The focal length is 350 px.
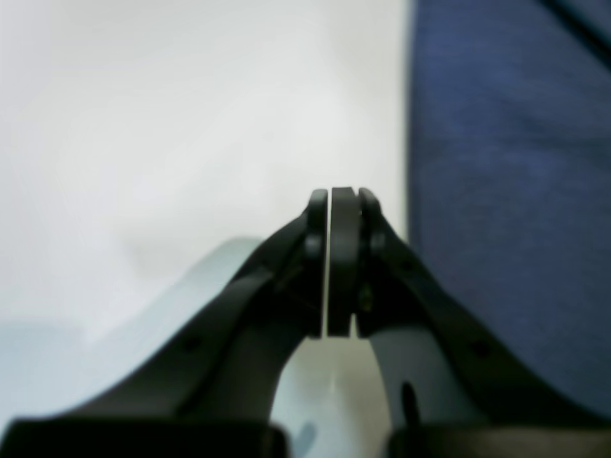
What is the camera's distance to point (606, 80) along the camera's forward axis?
0.23 metres

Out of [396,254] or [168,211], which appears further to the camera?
[168,211]

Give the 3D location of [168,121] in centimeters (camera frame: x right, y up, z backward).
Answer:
(-6.4, 5.2, -17.4)

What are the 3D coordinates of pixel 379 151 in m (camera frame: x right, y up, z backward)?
(0.043, 0.045, -0.195)

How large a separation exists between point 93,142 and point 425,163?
0.17 metres

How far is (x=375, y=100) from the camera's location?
0.20 meters

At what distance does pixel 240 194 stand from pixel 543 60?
222 millimetres

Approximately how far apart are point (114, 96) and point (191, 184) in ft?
0.17

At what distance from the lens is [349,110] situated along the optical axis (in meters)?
0.19

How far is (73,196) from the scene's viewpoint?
0.540 feet

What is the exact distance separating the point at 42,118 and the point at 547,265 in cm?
28.6

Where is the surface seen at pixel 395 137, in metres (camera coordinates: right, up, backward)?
(0.053, 0.053, -0.197)

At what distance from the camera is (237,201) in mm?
178

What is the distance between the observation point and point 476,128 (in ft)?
0.68

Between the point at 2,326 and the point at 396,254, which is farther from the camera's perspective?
the point at 2,326

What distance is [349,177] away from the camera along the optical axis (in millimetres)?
190

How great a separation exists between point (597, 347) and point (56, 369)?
31.3 cm

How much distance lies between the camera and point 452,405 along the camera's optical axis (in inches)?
2.24

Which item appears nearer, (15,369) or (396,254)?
(396,254)

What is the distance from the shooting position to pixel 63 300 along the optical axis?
0.16 m
